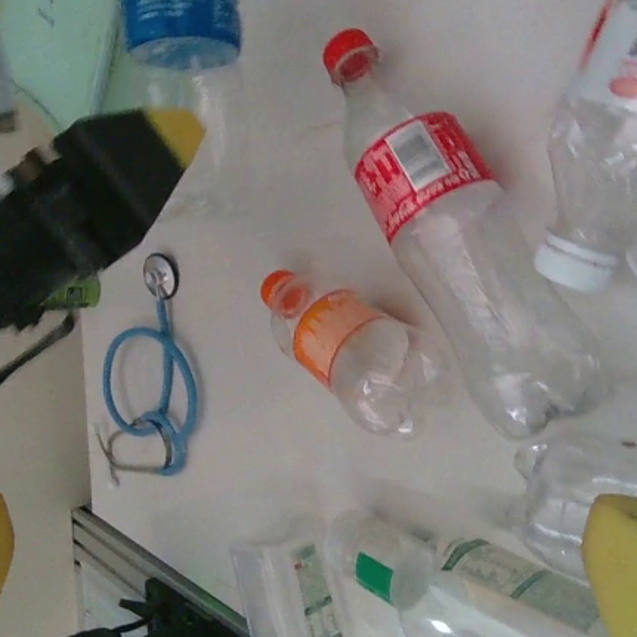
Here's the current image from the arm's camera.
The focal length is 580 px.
(1) State whether the red cap located at x=349, y=55 appears left or right of the gripper.
Solution: right
(2) What is the remaining forward travel for the fingers to reach the red cap located at x=349, y=55 in inches?
Solution: 11.5
(3) In the picture from the camera on the wrist, what's the up/down difference between the red cap located at x=349, y=55 and the gripper's direction line in inches? Positive means up.
Solution: 2.2
